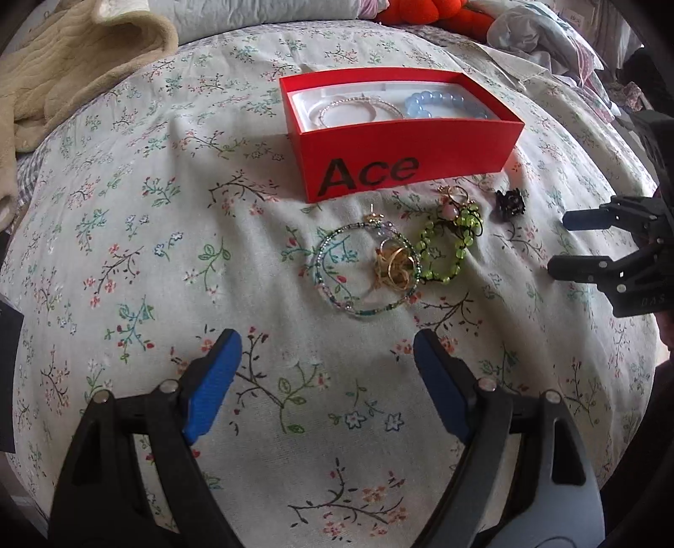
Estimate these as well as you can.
the point at column 199, row 132 depth:
211 millimetres
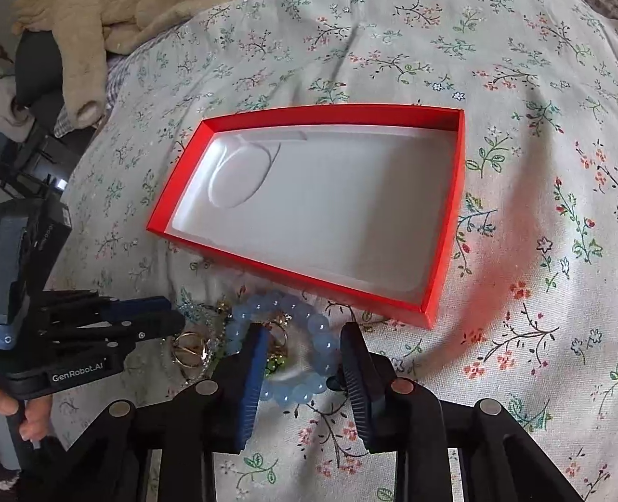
the point at column 412, row 55 depth:
218 millimetres
